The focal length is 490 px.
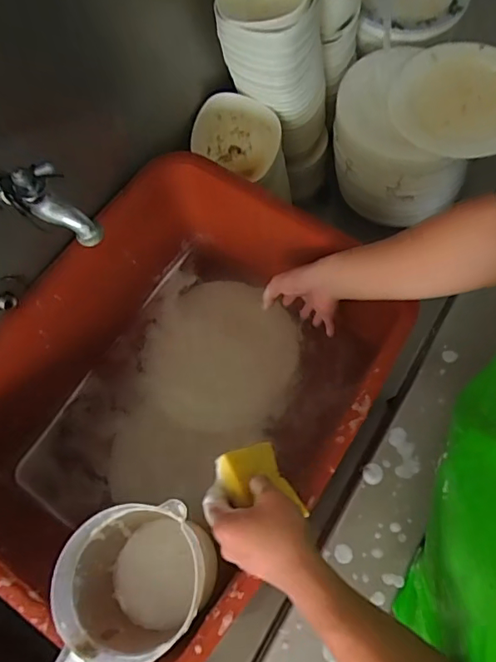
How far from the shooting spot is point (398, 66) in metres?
0.81

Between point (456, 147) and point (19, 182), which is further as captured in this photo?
point (456, 147)

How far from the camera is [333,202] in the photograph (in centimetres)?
94.7

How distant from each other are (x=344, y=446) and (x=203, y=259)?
43.1cm

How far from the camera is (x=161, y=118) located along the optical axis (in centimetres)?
80.8

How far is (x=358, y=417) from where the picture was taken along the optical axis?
1.793 feet

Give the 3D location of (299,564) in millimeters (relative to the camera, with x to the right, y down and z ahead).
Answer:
(44, 198, 409)

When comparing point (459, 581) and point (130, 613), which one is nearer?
point (459, 581)

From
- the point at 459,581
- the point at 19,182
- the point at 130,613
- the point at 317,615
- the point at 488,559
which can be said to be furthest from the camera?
the point at 130,613

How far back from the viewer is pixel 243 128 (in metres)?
0.81

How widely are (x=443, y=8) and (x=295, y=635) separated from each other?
1.01 m

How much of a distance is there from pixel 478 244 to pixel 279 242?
277mm

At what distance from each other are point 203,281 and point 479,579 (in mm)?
638

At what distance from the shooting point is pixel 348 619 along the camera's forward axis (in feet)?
1.24

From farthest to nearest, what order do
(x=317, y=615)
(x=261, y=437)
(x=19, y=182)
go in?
(x=261, y=437) > (x=19, y=182) > (x=317, y=615)

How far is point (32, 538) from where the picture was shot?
0.72m

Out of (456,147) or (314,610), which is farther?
(456,147)

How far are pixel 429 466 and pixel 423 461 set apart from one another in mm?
10

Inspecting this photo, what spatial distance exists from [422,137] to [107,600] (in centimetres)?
77.9

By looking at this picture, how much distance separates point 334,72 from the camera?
860 millimetres

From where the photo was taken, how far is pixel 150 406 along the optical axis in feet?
2.53

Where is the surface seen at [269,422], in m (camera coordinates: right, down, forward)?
(0.033, 0.136, 0.723)

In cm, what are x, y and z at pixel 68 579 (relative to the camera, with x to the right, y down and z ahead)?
(-17.9, 25.2, 51.6)
